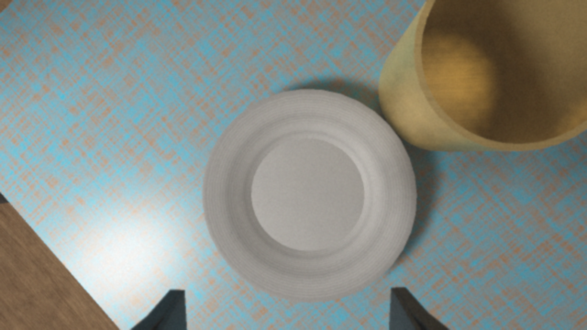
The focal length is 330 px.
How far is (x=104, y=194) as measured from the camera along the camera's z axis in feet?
0.820

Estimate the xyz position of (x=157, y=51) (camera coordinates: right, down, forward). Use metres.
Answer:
(-0.100, -0.083, 0.242)

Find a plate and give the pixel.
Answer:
(309, 195)

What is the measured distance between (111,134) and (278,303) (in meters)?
0.178

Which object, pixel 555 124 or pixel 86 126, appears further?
pixel 86 126

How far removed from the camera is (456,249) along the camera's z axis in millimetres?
229

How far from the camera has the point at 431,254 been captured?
230mm

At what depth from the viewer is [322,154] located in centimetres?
23.0

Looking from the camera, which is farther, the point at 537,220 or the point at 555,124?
the point at 537,220

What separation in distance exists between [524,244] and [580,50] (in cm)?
13.0

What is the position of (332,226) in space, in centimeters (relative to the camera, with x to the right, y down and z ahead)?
(2.7, 4.4, 23.2)

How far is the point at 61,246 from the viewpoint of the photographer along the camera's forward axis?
255mm

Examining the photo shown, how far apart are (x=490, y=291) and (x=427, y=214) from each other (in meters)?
0.069

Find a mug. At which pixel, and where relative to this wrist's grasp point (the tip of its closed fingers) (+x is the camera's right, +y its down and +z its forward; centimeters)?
(489, 75), offset (13.2, -11.7, 8.9)

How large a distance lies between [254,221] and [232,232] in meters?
0.017

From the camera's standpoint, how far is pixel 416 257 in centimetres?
23.1

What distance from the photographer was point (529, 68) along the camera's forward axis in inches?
7.62

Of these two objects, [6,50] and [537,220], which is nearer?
[537,220]

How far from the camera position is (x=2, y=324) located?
1.247 m
